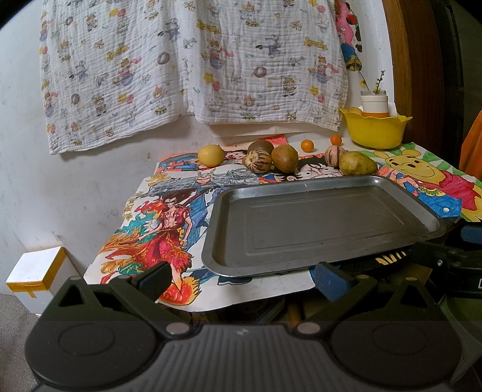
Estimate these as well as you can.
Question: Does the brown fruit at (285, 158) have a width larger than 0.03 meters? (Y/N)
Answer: Y

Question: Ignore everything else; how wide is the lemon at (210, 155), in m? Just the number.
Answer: 0.066

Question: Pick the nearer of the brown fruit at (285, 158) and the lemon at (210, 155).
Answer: brown fruit

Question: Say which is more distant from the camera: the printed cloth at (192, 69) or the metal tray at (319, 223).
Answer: printed cloth

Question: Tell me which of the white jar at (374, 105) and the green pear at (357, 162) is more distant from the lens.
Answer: white jar

